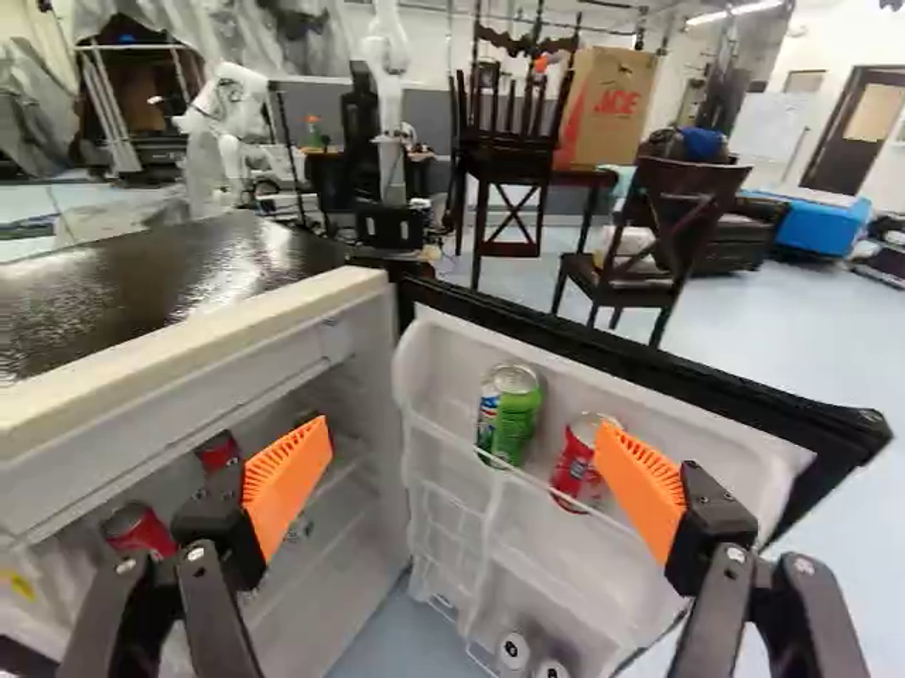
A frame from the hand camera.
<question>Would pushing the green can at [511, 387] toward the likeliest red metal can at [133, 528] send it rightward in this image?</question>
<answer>no</answer>
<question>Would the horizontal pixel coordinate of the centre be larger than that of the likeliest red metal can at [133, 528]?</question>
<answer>yes</answer>
